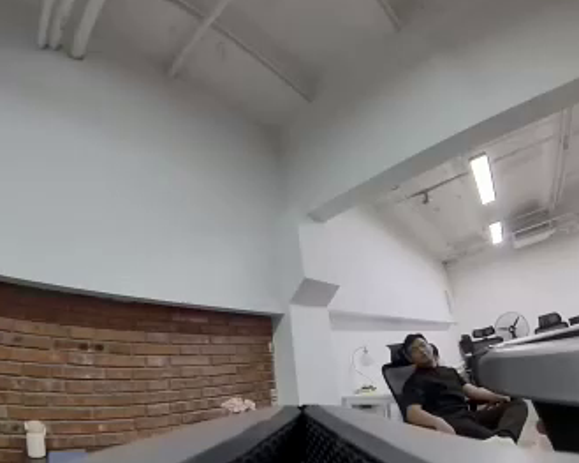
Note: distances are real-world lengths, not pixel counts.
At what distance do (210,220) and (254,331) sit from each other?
777 millimetres

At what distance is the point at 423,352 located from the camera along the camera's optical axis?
1607 millimetres

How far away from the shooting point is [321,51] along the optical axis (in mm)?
2089

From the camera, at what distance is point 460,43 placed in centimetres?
144.6

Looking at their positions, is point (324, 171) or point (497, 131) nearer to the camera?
point (497, 131)

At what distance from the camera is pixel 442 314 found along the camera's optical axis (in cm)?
449.2

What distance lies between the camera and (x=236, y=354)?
1503mm

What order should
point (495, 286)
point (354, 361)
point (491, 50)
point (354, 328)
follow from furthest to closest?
point (495, 286)
point (354, 328)
point (354, 361)
point (491, 50)

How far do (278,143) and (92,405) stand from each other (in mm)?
2458

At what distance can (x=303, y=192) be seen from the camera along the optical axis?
2112 mm

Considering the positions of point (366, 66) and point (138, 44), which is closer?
point (138, 44)

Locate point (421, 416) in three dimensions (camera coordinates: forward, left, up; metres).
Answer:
(1.226, -0.780, -1.072)

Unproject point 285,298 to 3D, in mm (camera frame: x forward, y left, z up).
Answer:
(1760, 26, -454)

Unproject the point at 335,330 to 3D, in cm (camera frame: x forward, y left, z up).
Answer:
(225.9, -41.3, -88.7)

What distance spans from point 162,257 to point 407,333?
11.150ft

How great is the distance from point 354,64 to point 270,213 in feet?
4.871

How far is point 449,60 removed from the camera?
147.4 cm

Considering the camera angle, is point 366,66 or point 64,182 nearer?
point 64,182

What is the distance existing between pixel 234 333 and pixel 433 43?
243.0cm

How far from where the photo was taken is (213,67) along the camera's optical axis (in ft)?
6.457

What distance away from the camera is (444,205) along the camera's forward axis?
3876 mm

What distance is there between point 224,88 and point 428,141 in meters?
1.673

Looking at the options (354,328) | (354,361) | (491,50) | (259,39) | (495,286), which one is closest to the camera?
(491,50)
